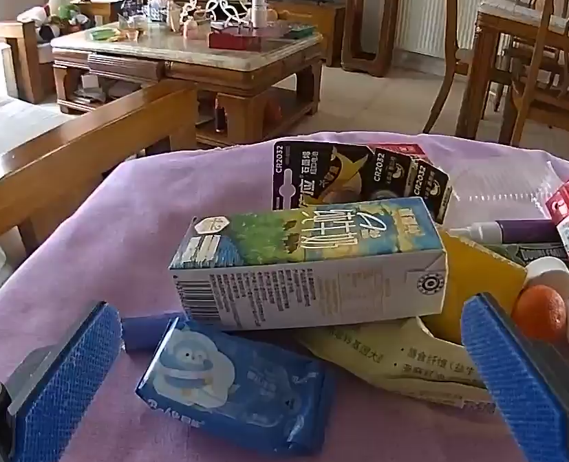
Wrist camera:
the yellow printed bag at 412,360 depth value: 16.9 cm
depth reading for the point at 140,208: 28.2 cm
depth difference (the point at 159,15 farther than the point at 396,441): 196.5 cm
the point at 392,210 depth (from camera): 18.9 cm
